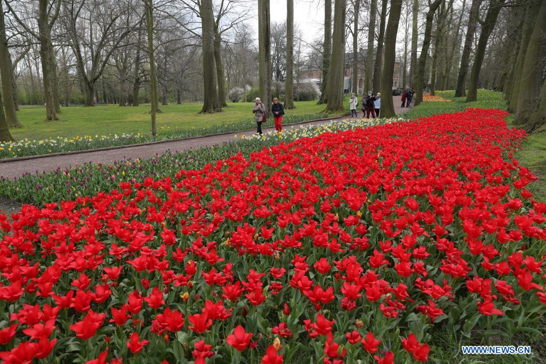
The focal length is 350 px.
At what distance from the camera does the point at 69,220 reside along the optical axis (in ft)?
12.2

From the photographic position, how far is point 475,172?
15.9 ft

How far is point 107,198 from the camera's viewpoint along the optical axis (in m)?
3.91

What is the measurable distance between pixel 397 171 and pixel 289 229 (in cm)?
200

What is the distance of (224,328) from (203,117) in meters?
22.4

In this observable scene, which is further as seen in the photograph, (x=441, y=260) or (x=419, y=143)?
(x=419, y=143)

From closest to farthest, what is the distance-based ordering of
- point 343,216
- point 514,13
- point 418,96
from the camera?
1. point 343,216
2. point 514,13
3. point 418,96

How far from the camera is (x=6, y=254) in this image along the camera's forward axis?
2.68 m

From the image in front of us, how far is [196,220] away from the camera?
3.18 m

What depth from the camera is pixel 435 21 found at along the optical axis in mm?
31781

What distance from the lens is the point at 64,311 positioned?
2301 mm

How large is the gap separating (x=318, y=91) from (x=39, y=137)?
35781 mm

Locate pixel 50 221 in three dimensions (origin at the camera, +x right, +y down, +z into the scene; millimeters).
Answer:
(-2465, 434, 3908)

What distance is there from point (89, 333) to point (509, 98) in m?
24.2

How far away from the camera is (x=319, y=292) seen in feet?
6.54

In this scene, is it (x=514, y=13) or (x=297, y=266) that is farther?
(x=514, y=13)

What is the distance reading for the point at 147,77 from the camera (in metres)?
38.5

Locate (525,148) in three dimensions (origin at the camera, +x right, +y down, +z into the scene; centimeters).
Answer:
(575, -76, 803)

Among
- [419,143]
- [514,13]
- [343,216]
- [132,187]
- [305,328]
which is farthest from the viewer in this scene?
[514,13]

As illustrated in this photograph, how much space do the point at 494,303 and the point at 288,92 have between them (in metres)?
26.2

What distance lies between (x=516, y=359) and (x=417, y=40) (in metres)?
34.9

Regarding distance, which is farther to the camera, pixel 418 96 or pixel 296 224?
pixel 418 96

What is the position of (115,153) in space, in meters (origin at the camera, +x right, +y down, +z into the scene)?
(-4.54, -0.81, 10.15)
